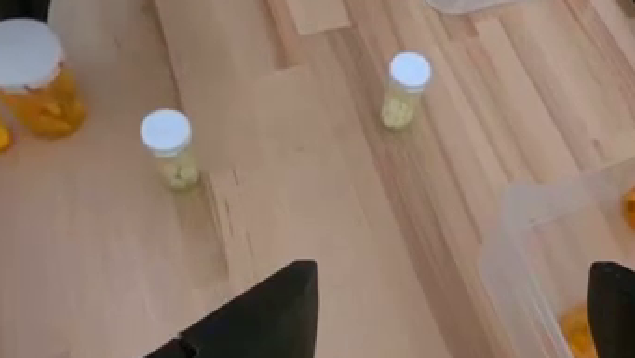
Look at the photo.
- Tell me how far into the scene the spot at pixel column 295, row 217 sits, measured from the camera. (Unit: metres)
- approximately 0.398 metres
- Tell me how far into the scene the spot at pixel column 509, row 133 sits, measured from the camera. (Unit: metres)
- approximately 0.433 metres
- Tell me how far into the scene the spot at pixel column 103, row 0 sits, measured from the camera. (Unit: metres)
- approximately 0.465 metres
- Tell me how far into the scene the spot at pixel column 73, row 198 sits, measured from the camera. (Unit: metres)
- approximately 0.397 metres
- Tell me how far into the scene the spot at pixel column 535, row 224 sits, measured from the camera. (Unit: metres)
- approximately 0.404 metres
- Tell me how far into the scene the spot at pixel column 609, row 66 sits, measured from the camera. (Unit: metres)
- approximately 0.465 metres
